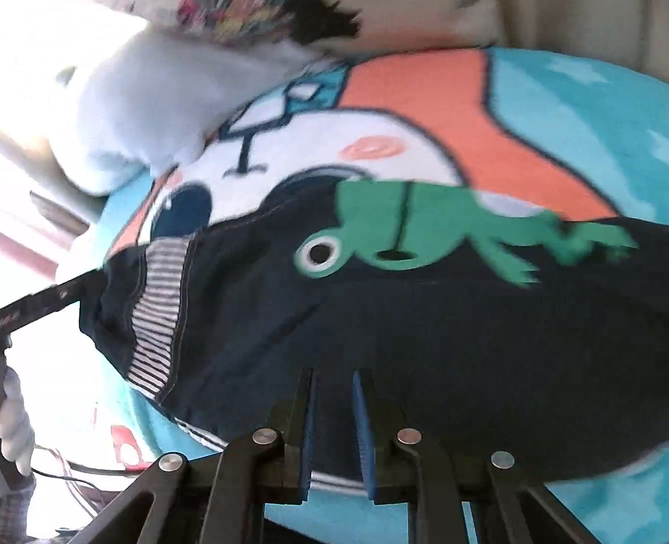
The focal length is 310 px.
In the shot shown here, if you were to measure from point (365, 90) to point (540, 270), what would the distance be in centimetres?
21.1

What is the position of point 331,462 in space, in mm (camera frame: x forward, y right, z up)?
(127, -1, -91)

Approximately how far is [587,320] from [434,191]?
10.9 cm

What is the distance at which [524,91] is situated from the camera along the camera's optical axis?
0.180 m

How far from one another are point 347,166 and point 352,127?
0.141ft

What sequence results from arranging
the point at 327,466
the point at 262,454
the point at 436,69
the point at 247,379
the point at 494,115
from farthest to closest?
the point at 436,69 > the point at 494,115 > the point at 247,379 > the point at 327,466 > the point at 262,454

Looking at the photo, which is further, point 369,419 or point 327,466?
point 327,466

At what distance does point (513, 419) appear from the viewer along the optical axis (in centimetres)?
10.3

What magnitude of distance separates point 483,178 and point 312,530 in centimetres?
23.3

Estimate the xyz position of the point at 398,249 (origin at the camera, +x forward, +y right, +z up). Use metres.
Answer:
(0.157, 0.033, 0.012)

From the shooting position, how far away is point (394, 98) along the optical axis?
224 millimetres

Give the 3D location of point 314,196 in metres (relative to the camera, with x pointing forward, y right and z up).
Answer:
(0.195, -0.013, 0.049)

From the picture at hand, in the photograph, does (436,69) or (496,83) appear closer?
(496,83)

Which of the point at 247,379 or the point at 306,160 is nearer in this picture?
the point at 247,379

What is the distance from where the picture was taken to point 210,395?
163 millimetres

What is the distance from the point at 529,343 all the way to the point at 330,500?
0.417 ft

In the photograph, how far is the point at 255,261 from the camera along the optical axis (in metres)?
0.184

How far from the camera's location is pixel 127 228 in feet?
1.078

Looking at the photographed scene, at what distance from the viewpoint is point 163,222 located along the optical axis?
291 millimetres

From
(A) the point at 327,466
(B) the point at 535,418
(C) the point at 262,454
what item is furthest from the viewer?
(A) the point at 327,466

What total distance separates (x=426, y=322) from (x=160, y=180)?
360 mm

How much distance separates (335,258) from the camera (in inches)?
6.55

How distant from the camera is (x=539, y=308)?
116 millimetres
